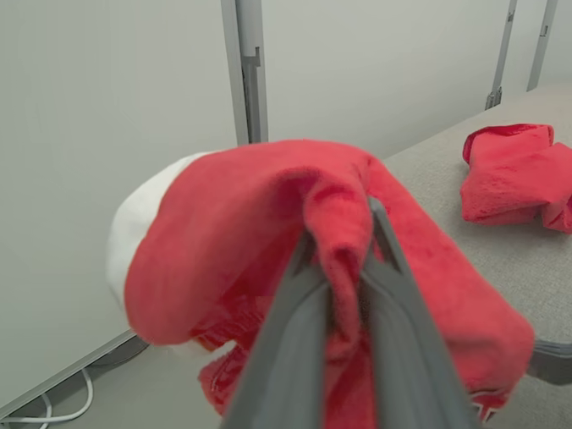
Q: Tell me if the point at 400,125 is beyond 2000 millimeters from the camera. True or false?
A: false
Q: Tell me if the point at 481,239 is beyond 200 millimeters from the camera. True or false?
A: true
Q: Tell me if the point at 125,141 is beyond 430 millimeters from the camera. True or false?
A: true
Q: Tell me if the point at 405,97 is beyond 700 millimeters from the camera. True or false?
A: true
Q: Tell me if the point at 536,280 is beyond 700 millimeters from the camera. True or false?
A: false
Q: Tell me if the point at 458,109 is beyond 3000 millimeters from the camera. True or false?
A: false
